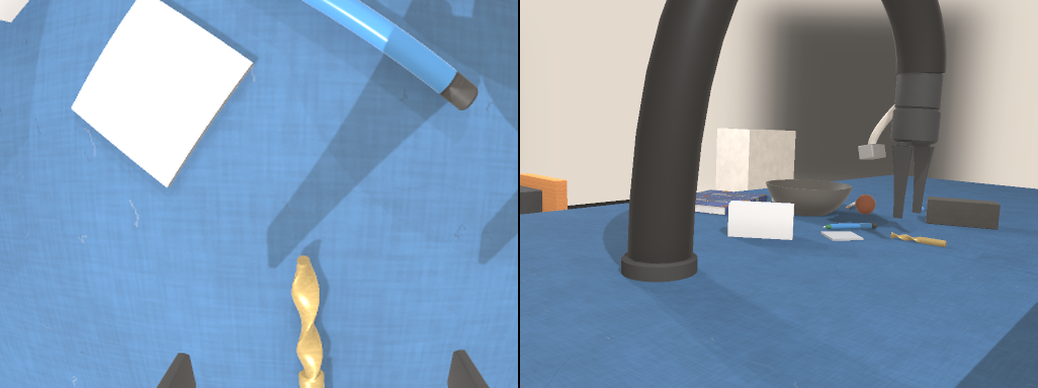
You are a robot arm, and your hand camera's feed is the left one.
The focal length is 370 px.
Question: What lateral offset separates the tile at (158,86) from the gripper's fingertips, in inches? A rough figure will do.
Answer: I'd say 2 in to the left.

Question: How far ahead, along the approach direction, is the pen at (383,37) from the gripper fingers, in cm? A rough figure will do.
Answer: Around 3 cm forward.

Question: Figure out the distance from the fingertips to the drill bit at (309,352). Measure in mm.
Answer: About 38 mm from the drill bit at (309,352).

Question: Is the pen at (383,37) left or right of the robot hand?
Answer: Hmm, right.

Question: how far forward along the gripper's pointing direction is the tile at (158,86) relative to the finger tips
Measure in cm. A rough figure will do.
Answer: The tile at (158,86): 4 cm.

